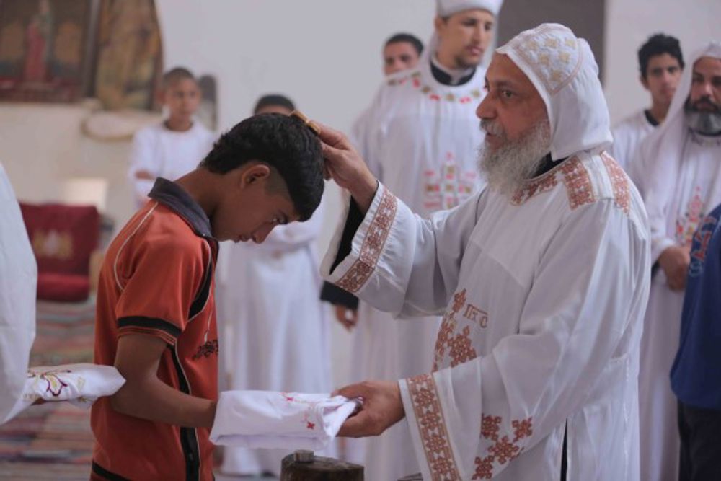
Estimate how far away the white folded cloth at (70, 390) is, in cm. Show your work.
Opposite edges: (15, 404), (124, 380)
Real span ≈ 22.2 cm
Span in pixels = √((124 - 15)² + (404 - 380)²) = 112 px
Focal length ≈ 1080 px
Distance from the camera = focal length × real span / span in pixels = 1080 × 22.2 / 112 = 214.1 cm
